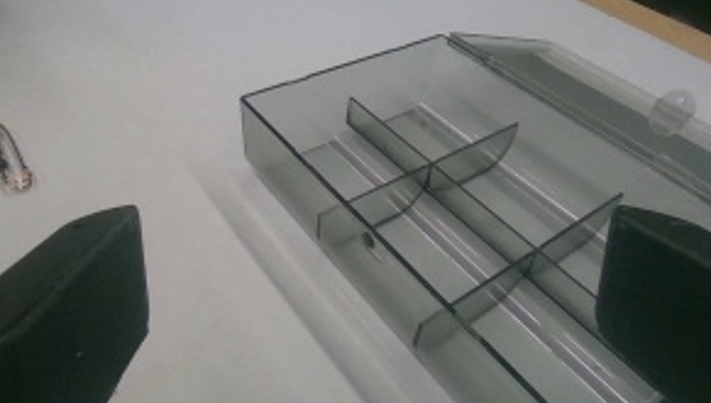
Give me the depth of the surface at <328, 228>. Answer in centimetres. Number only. 20.9
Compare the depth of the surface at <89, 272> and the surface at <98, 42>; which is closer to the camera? surface at <89, 272>
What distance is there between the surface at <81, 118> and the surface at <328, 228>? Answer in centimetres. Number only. 16.2
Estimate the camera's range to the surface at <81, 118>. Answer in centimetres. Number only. 27.5
